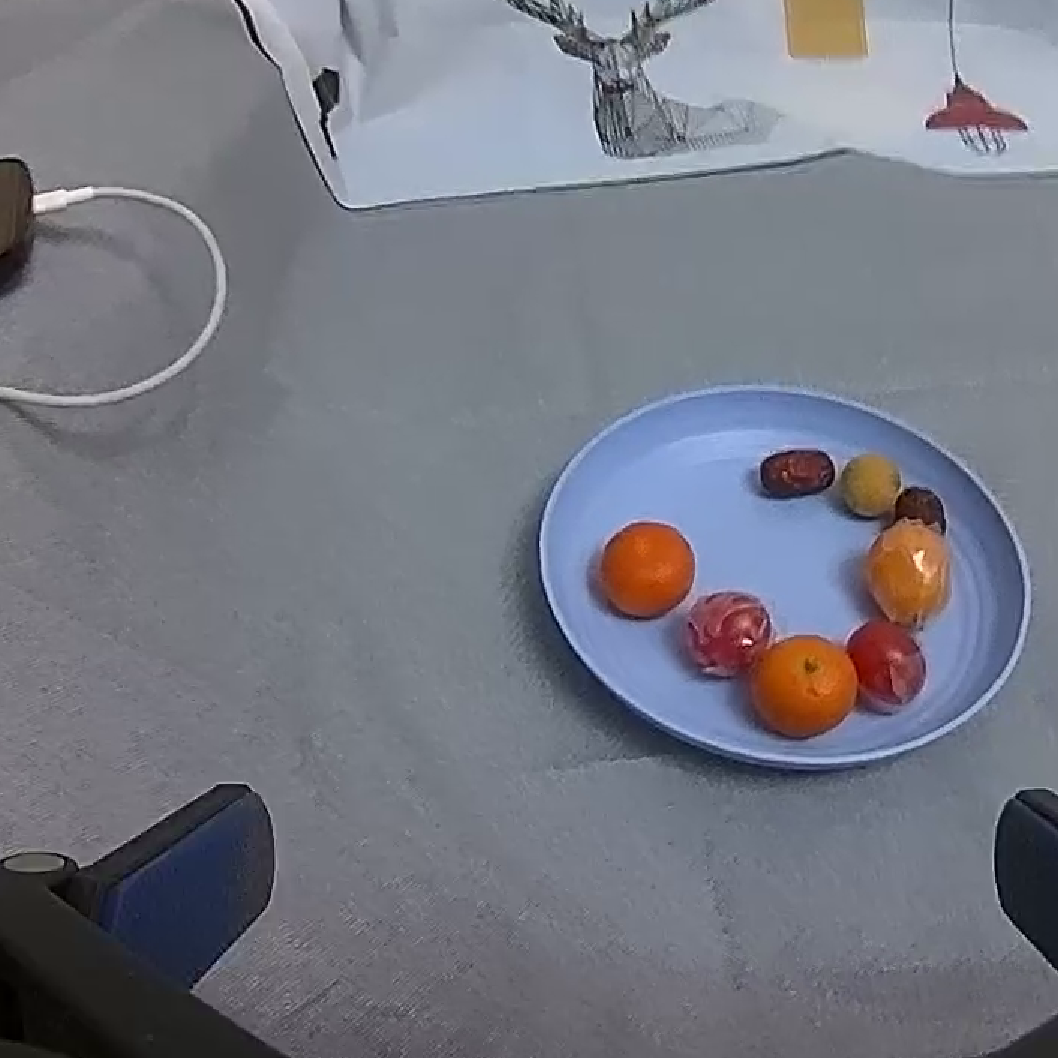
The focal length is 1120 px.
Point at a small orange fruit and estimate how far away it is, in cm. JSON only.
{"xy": [645, 565], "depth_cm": 42.9}
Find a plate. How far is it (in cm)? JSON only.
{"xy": [678, 457], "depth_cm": 49.2}
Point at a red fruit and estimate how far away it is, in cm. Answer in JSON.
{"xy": [729, 627], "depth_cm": 40.9}
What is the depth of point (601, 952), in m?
0.349
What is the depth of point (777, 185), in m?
0.673
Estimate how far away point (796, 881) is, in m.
0.369
